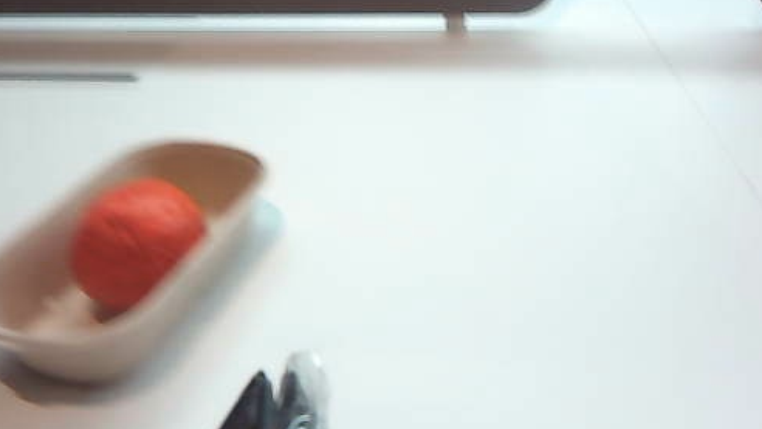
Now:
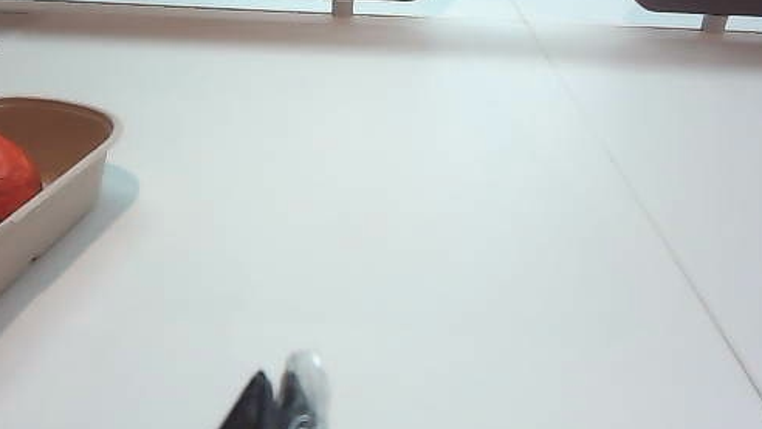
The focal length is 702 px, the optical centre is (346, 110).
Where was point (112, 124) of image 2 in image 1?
[260, 165]
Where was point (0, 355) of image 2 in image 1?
[186, 387]
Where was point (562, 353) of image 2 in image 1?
[712, 395]
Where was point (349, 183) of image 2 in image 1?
[480, 213]
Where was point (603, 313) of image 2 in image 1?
[751, 353]
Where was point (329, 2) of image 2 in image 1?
[440, 17]
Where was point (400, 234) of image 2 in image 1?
[536, 268]
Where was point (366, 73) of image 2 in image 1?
[485, 94]
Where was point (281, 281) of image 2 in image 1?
[426, 316]
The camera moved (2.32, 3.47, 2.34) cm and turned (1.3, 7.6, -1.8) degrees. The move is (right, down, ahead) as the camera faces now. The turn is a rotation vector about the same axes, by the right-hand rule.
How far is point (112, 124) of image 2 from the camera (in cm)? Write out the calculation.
Match in image 1: (260, 165)
Lens distortion: small
With the camera's turn undone = (260, 165) rotated by (-1.3, -7.6, 1.8) degrees = (161, 178)
Shift in y = 178 - 124 = 54 px
Pixels from centre = 178 - 110 = 68 px
Depth = (focal length * move down - pixels from centre * move ahead) / shift = (702 * 3.47 - 68 * 2.34) / 54 = (2435.94 - 159.12) / 54 = 2276.82 / 54 = 42.2 cm
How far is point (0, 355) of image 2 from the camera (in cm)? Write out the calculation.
Match in image 1: (186, 387)
Lens distortion: small
With the camera's turn undone = (186, 387) rotated by (-1.3, -7.6, 1.8) degrees = (73, 411)
Shift in x = 73 - 0 = 73 px
Pixels from centre = 73 - 346 = -273 px
Depth = (focal length * move right - pixels from centre * move ahead) / shift = (702 * 2.32 - (-273) * 2.34) / 73 = (1628.64 - (-638.82)) / 73 = 2267.46 / 73 = 31.1 cm
